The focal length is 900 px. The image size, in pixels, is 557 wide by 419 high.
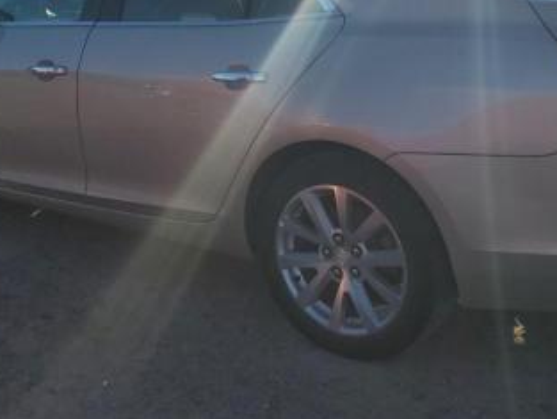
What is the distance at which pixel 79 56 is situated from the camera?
3.75 m

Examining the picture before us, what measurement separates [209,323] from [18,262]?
1.16 m

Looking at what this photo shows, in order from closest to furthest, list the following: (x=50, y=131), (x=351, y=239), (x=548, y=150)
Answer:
1. (x=548, y=150)
2. (x=351, y=239)
3. (x=50, y=131)

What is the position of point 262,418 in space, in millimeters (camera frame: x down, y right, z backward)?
(682, -52, -3036)

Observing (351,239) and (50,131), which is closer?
(351,239)

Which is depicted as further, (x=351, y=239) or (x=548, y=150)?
(x=351, y=239)

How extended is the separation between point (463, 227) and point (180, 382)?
1.15 meters

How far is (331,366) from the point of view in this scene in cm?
333

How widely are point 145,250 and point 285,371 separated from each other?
1406mm

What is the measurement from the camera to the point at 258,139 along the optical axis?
324 cm

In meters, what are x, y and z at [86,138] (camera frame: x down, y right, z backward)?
(-0.30, -0.82, -3.80)

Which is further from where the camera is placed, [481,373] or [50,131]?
[50,131]

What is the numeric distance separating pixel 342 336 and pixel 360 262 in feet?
0.98

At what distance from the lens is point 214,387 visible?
127 inches

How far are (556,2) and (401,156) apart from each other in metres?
0.69

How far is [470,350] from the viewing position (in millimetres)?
3418

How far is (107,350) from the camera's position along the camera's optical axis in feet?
11.5

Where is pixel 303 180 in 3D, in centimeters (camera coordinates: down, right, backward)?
(-10, 9, -321)

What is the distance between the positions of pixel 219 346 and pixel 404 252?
879 millimetres

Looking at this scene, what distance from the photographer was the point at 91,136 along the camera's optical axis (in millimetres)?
3778

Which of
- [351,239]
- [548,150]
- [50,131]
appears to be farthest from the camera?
[50,131]

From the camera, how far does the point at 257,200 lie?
3.39 metres

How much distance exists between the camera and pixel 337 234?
3219 millimetres
